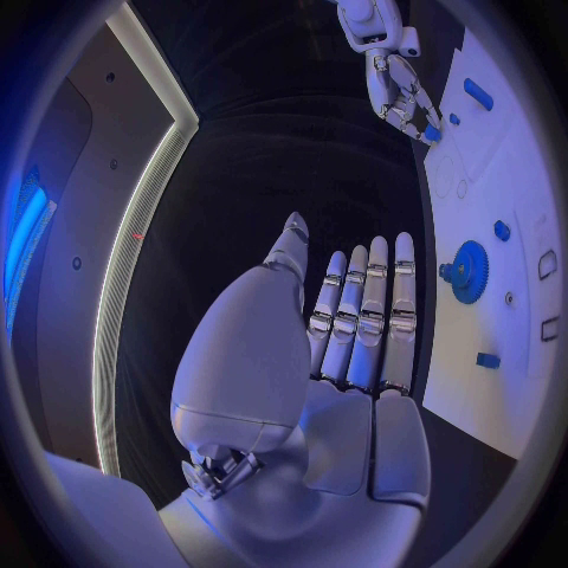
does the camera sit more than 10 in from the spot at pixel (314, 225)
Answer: Yes
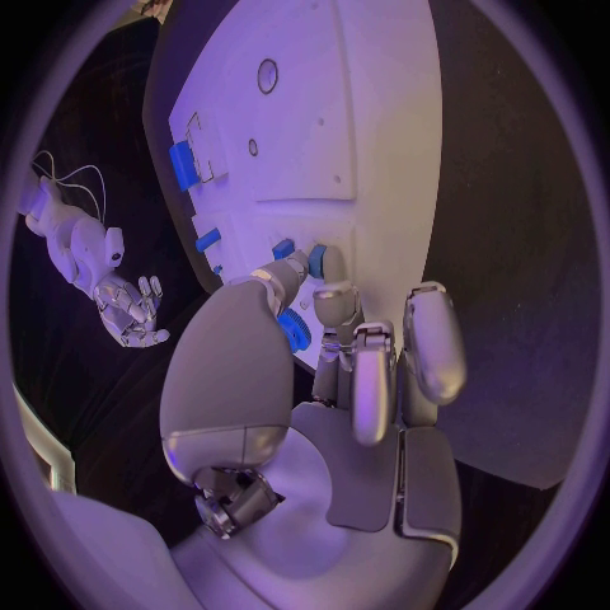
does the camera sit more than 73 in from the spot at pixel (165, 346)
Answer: No
